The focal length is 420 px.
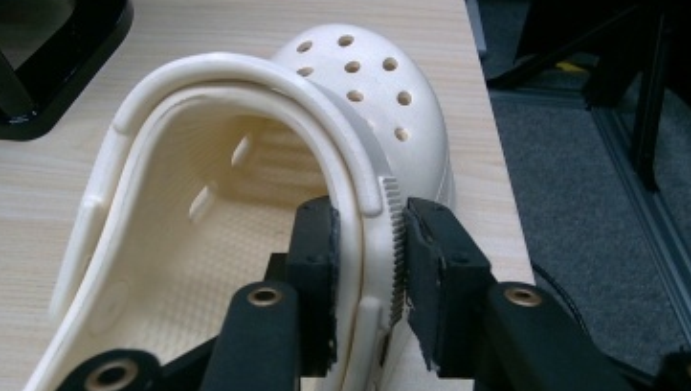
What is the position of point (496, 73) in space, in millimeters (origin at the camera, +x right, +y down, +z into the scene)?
(502, -403, 1400)

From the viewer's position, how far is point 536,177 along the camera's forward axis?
111.5cm

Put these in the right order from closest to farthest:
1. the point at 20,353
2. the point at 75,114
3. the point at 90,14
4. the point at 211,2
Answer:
the point at 20,353, the point at 75,114, the point at 90,14, the point at 211,2

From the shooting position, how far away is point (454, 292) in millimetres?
74

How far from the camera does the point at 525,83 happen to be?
1.380 m

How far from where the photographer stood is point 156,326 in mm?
152

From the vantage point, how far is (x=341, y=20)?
338 millimetres

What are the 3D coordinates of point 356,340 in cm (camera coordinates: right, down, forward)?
(0.3, 3.2, 9.1)

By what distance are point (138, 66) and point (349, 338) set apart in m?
0.273

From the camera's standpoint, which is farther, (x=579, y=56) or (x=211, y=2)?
(x=579, y=56)

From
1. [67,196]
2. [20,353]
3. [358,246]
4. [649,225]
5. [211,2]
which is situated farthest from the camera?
[649,225]

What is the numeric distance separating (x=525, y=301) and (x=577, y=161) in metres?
1.252

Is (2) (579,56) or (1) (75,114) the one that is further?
(2) (579,56)

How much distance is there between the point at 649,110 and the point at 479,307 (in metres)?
1.293

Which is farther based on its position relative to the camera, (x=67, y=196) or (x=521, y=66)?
(x=521, y=66)

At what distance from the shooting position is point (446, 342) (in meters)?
0.077

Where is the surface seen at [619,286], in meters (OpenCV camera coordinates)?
(0.598, 0.199, 0.916)

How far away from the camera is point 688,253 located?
3.189 ft

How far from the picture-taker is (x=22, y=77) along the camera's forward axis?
0.252 m

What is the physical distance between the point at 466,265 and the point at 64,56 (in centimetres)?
30.3

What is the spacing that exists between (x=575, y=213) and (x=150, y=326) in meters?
1.097

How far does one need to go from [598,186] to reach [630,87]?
445 mm

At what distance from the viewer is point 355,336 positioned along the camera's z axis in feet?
0.299
